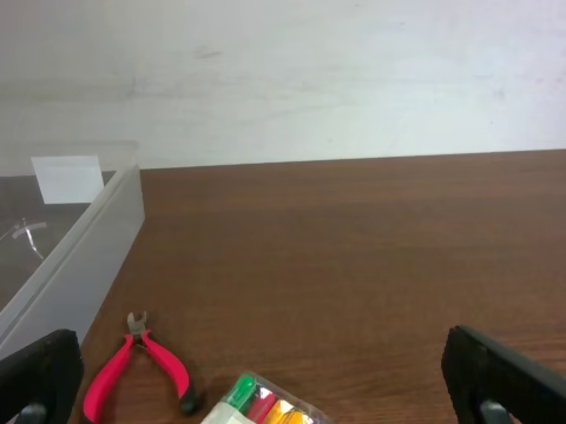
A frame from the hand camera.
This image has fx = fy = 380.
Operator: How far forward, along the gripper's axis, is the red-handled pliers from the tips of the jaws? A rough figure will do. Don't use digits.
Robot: sixteen centimetres
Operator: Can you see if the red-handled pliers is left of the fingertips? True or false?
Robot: true
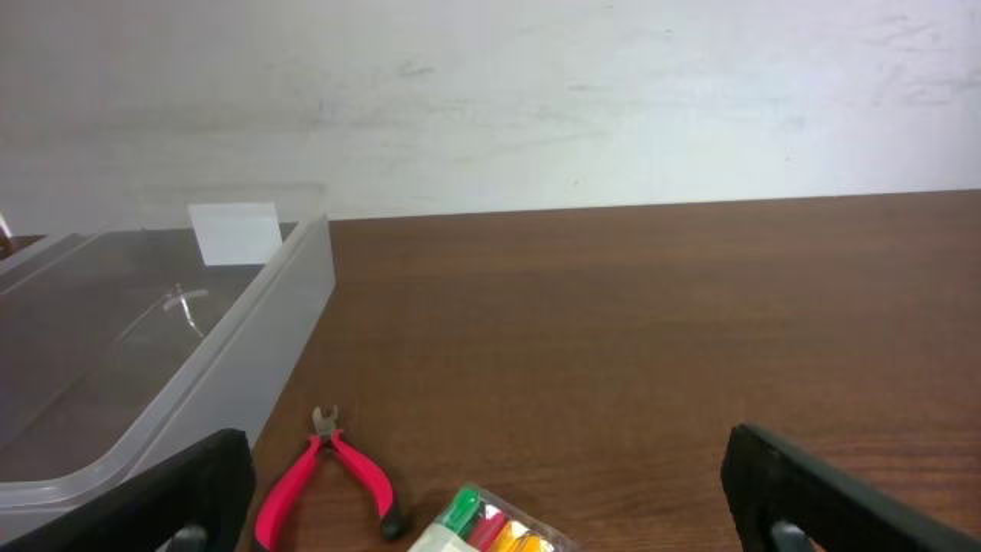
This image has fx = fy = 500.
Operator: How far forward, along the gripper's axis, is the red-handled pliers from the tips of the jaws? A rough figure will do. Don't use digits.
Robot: fourteen centimetres
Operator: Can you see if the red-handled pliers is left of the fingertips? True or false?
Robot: true
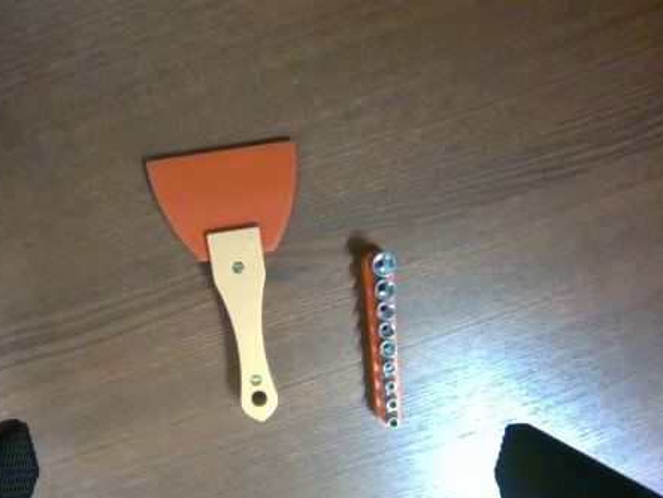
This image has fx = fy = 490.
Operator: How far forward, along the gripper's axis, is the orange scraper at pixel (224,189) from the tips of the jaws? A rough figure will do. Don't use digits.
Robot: twenty-four centimetres
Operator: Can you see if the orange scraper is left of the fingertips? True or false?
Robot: true
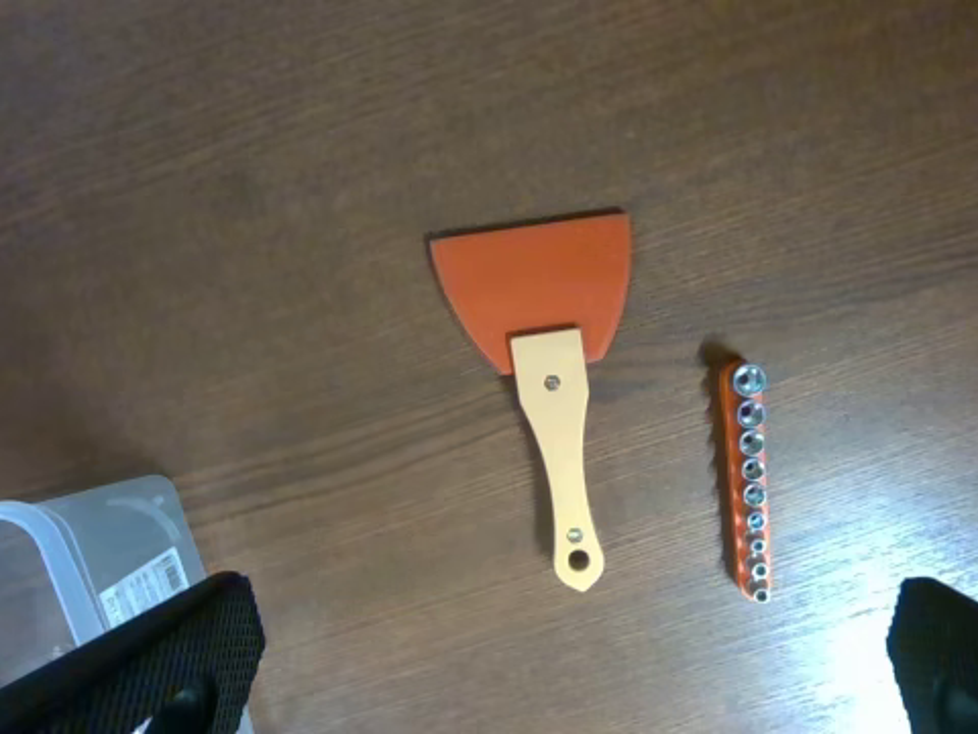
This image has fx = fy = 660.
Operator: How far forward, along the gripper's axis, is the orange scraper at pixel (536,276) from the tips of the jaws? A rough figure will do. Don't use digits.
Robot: twenty-four centimetres
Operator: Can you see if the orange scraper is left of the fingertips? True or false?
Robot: true
